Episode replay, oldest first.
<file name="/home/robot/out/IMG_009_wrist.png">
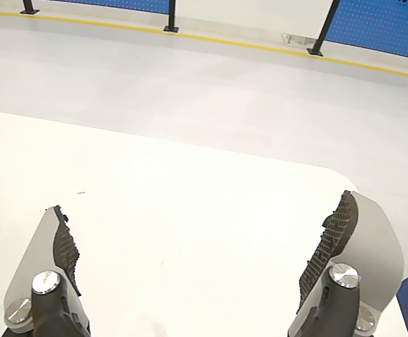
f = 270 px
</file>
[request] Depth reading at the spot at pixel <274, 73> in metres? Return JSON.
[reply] {"value_m": 2.18}
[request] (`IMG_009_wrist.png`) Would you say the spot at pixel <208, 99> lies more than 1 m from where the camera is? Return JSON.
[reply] {"value": true}
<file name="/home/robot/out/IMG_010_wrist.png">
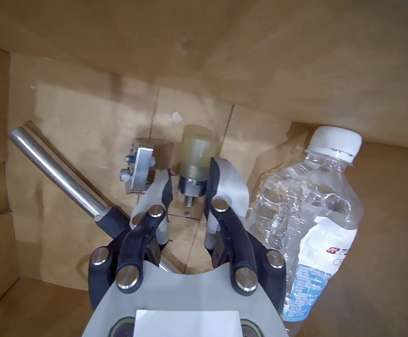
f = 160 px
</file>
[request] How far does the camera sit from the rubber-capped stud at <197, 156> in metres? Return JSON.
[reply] {"value_m": 0.12}
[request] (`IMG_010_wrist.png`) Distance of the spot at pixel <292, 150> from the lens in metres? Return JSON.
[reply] {"value_m": 0.15}
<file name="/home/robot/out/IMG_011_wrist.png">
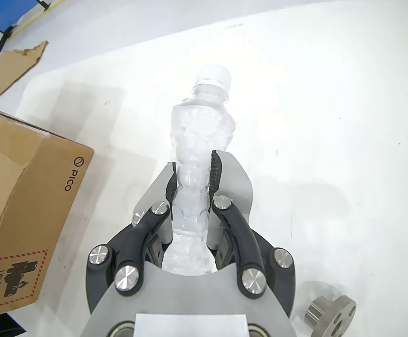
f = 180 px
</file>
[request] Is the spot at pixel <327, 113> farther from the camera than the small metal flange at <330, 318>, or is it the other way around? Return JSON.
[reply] {"value": "spot at pixel <327, 113>"}
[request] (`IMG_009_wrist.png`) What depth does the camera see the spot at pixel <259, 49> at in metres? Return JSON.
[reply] {"value_m": 2.51}
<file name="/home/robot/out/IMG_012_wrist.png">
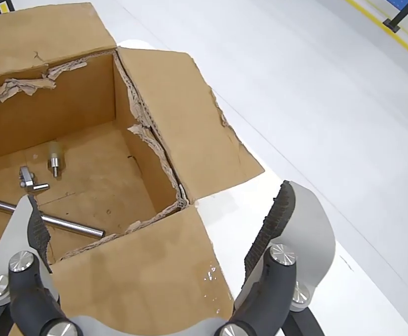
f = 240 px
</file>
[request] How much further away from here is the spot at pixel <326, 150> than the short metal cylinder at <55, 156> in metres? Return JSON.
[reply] {"value_m": 1.06}
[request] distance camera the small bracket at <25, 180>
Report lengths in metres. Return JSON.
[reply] {"value_m": 0.32}
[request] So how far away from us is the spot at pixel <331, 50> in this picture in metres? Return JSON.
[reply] {"value_m": 1.81}
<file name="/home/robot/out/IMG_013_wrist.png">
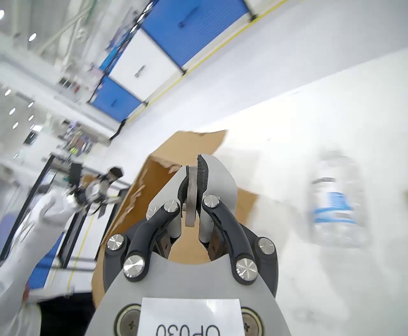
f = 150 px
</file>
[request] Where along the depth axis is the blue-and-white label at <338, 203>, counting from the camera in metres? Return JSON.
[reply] {"value_m": 0.21}
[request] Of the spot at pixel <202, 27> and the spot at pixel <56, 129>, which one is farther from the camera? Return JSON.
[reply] {"value": "spot at pixel <56, 129>"}
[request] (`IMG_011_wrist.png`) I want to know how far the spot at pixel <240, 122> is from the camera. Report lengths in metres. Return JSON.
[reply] {"value_m": 0.24}
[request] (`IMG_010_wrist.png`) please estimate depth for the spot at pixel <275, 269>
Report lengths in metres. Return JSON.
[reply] {"value_m": 0.07}
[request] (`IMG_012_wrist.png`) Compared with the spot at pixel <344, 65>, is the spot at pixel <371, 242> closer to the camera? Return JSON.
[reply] {"value": true}
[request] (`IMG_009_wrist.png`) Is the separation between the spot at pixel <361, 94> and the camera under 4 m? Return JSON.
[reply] {"value": true}
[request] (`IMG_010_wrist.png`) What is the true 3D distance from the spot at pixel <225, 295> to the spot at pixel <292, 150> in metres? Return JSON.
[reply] {"value_m": 0.13}
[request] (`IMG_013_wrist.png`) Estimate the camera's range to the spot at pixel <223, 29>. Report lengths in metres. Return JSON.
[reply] {"value_m": 2.26}
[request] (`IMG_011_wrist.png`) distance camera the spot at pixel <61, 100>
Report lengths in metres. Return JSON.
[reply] {"value_m": 0.39}
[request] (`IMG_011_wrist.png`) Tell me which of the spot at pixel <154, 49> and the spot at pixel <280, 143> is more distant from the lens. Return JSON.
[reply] {"value": "spot at pixel <154, 49>"}
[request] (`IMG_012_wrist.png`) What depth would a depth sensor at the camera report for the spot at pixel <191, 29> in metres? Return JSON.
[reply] {"value_m": 1.57}
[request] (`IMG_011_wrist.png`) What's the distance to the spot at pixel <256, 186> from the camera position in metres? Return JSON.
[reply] {"value_m": 0.22}
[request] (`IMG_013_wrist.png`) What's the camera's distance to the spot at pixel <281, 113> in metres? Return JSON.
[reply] {"value_m": 0.41}
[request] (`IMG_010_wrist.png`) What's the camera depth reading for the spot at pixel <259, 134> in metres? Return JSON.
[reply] {"value_m": 0.14}
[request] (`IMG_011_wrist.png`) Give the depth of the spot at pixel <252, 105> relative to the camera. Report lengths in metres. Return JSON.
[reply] {"value_m": 0.24}
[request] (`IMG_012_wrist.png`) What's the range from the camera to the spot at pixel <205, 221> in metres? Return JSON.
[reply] {"value_m": 0.41}
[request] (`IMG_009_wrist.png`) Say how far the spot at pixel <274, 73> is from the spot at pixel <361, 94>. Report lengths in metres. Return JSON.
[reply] {"value_m": 0.70}
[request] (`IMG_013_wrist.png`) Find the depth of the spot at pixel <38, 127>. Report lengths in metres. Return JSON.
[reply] {"value_m": 4.18}
